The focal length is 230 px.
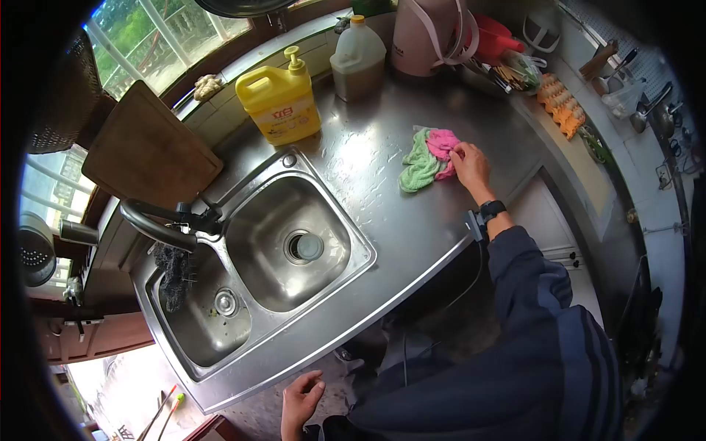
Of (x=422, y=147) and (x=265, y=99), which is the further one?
(x=422, y=147)

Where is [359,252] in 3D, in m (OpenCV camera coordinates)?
(-0.015, 0.055, 0.527)

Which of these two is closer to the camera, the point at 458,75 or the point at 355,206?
the point at 355,206

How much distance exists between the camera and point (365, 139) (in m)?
0.551

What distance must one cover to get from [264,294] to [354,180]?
410 millimetres

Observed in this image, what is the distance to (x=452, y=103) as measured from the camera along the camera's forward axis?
0.707 m

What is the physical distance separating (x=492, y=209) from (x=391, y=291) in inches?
10.84

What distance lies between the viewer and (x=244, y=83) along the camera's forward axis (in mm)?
310

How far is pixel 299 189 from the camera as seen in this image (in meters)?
0.624

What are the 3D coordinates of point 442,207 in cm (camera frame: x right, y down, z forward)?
(19.6, -5.6, 55.3)

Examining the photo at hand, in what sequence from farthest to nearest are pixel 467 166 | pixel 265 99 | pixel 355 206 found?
pixel 355 206 → pixel 467 166 → pixel 265 99

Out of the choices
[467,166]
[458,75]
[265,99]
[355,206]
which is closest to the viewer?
[265,99]

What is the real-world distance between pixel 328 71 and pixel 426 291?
1021 millimetres

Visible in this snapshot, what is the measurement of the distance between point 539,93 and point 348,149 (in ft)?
2.683

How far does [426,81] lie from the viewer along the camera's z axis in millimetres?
647

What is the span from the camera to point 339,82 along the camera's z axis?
0.502 meters

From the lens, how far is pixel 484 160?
1.448 ft

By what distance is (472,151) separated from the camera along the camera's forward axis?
1.436 feet

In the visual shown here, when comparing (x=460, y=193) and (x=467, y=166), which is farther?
(x=460, y=193)

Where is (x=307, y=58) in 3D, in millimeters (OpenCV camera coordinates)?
(-153, -447, 451)

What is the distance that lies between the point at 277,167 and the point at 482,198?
497mm

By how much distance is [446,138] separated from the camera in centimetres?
50.0

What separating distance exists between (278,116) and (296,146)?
12.9 centimetres
